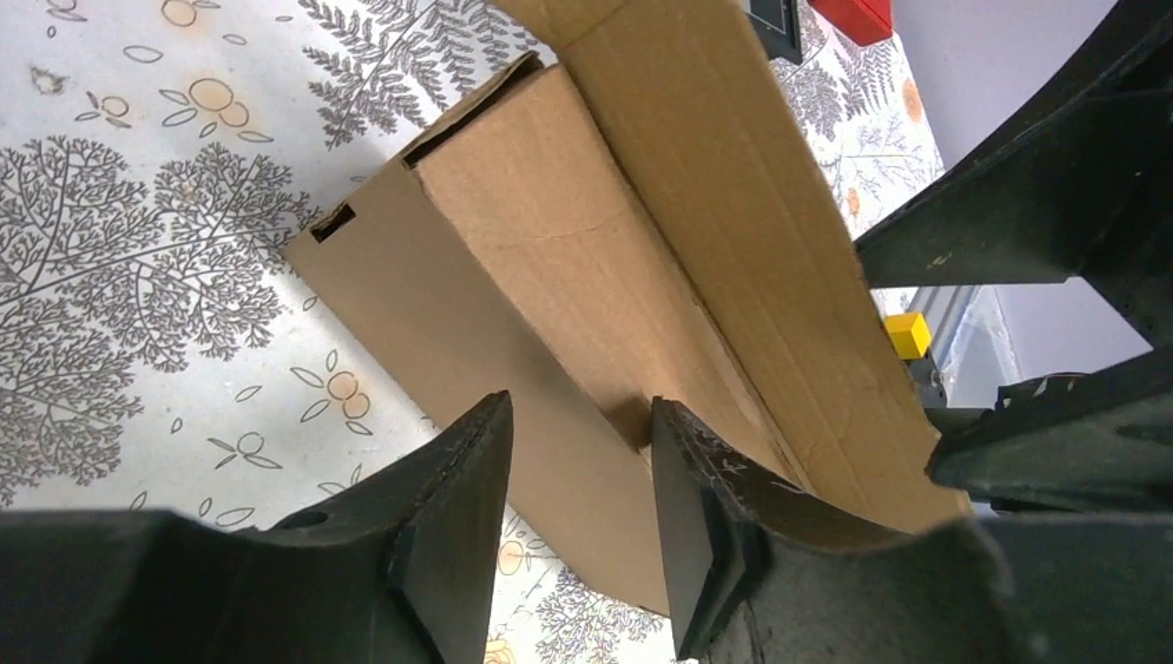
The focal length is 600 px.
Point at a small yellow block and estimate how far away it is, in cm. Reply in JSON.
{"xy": [906, 325], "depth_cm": 43.5}
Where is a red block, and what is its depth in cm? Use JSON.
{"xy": [865, 26], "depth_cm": 44.7}
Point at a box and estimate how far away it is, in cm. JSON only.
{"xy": [588, 259], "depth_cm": 14.5}
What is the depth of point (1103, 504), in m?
0.129
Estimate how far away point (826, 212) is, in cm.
12.9
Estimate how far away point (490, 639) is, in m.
0.220
